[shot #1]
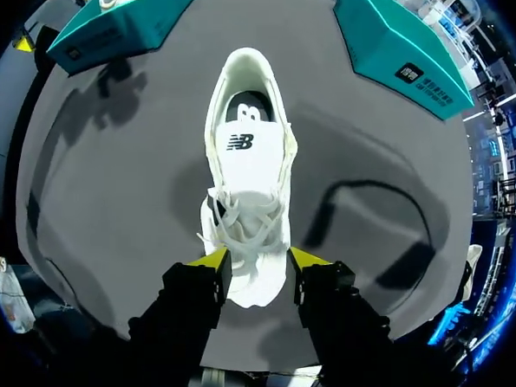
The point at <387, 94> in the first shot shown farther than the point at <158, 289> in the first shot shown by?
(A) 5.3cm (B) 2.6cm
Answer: (A) 5.3cm
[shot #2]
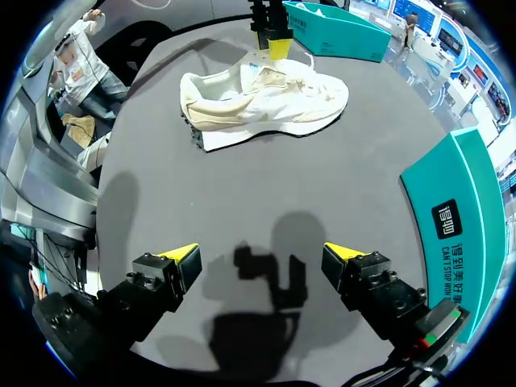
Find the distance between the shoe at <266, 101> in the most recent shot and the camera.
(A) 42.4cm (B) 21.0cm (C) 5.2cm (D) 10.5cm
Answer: (B) 21.0cm
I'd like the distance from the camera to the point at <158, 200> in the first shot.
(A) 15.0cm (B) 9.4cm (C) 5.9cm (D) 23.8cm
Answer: (D) 23.8cm
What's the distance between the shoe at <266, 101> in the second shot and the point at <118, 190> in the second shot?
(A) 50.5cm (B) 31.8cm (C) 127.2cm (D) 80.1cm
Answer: (B) 31.8cm
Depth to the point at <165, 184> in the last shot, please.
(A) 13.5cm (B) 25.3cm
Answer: (B) 25.3cm
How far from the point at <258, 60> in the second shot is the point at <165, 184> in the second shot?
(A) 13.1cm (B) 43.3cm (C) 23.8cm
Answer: (C) 23.8cm
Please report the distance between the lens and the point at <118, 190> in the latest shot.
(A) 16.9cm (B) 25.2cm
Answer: (B) 25.2cm
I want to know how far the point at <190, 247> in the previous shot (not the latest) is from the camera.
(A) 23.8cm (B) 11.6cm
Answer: (A) 23.8cm
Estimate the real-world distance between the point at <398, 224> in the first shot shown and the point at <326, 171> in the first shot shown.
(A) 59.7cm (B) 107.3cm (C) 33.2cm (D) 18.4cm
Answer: (D) 18.4cm
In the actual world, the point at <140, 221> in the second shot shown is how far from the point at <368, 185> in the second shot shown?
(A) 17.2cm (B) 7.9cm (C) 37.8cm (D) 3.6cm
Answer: (C) 37.8cm
